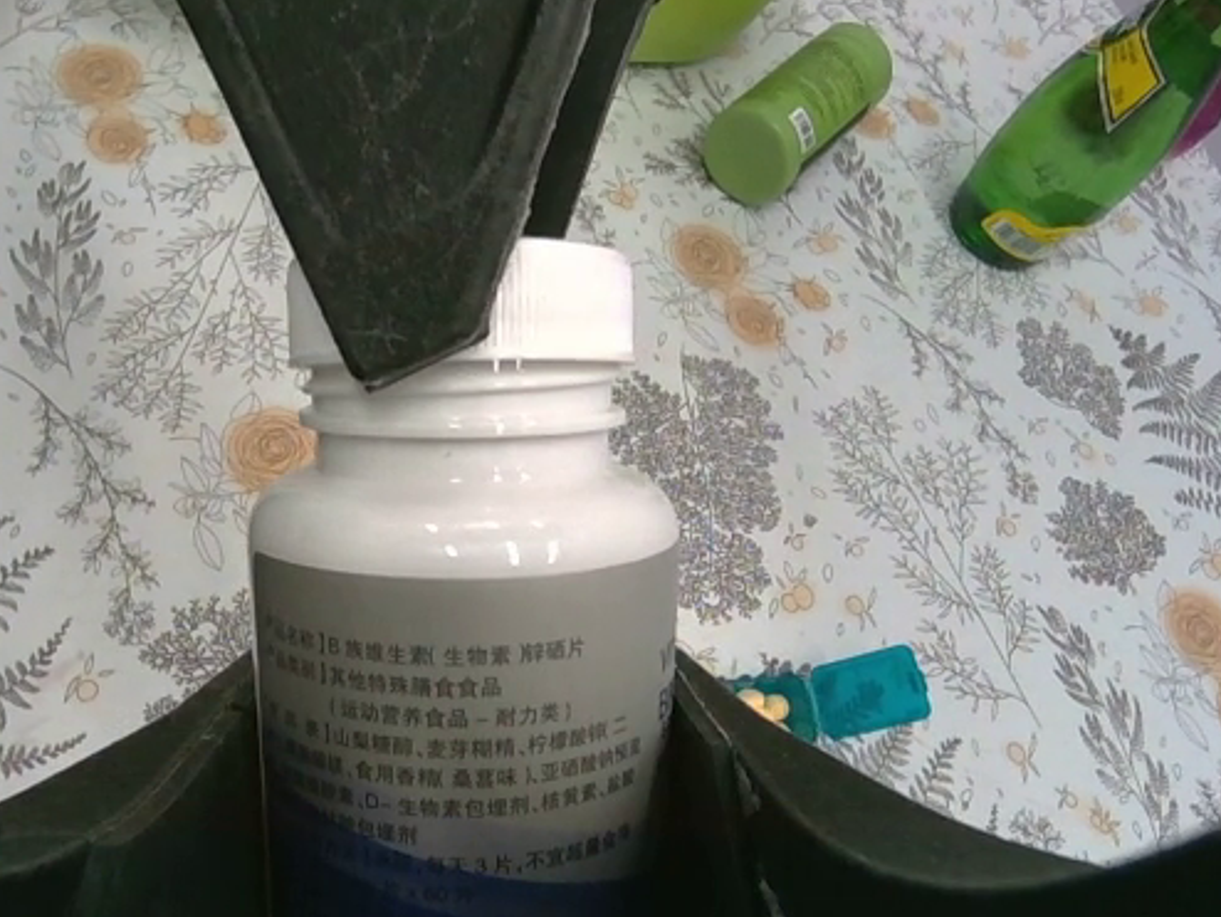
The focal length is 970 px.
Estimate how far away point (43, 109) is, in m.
0.44
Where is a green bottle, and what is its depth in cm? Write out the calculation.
Location: (1096, 129)
Opposite edges: (1080, 53), (1171, 144)
Span in the image = sqrt((1171 - 1080)**2 + (144 - 53)**2) = 129 px
True span ~ 5.8 cm
Distance = focal length * true span / span in the image = 970 * 5.8 / 129 = 43.6 cm
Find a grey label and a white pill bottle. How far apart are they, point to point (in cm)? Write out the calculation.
Grey label: pixel (468, 722), depth ~ 9.5 cm
White pill bottle: pixel (463, 574), depth ~ 9.3 cm
Gap in the image plane ~ 1.5 cm
Depth gap = 9.5 - 9.3 = 0.2 cm
Distance = sqrt(gap in the image plane**2 + depth gap**2) = sqrt(1.5**2 + 0.2**2) = 1.5 cm
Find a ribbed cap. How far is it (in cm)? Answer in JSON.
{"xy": [562, 307], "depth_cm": 9.7}
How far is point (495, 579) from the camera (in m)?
0.09
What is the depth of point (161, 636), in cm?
35.3
